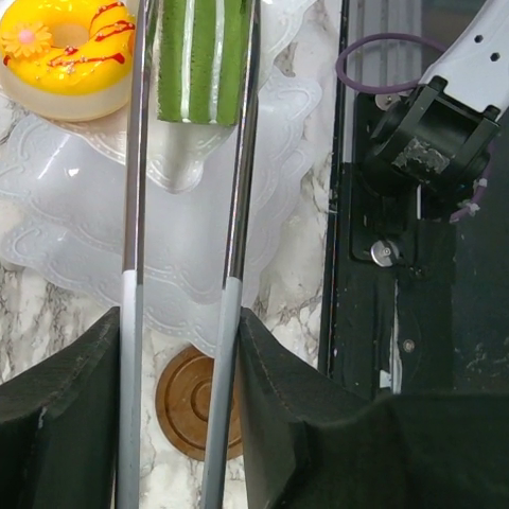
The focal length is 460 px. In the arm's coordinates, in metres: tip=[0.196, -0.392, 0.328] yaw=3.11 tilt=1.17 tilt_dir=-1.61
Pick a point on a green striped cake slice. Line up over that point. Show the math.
Green striped cake slice: at (204, 41)
Spot straight below the gripper: (182, 371)
Error right in the image ~ 0.007 m
Error up in the image ~ 0.078 m
Image right, in the arm's axes = (cos(yaw), sin(yaw)) = (cos(3.11), sin(3.11)) = (-1.000, 0.032)
Image up, in the arm's axes = (-sin(yaw), cos(yaw)) = (-0.032, -1.000)
Move = error right * image right + error up * image up = 0.007 * (-1.000, 0.032) + 0.078 * (-0.032, -1.000) = (-0.009, -0.078) m
New position = tip + move = (0.196, -0.392) + (-0.009, -0.078) = (0.187, -0.470) m
Distance to move = sqrt((-0.009)**2 + (-0.078)**2) = 0.079 m
Lined up already (within 0.02 m)? 0.079 >= 0.02, so no
